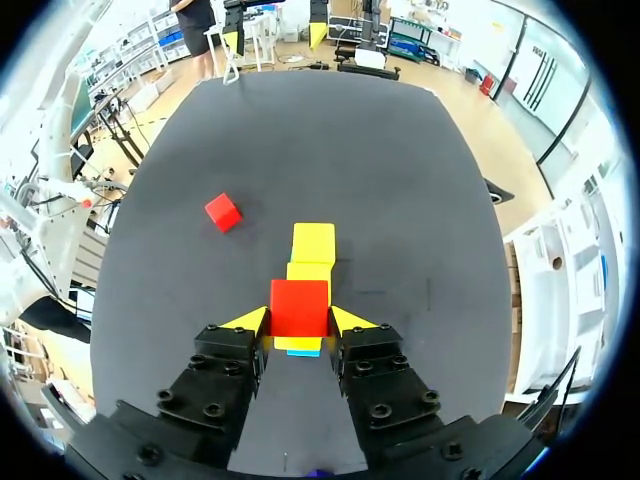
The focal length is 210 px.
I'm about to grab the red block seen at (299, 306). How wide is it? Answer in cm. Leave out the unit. 3.2
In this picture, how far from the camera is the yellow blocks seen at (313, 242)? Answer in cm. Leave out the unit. 16.8
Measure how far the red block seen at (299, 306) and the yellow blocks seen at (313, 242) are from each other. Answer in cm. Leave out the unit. 6.8
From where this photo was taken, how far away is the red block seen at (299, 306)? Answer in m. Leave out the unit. 0.109
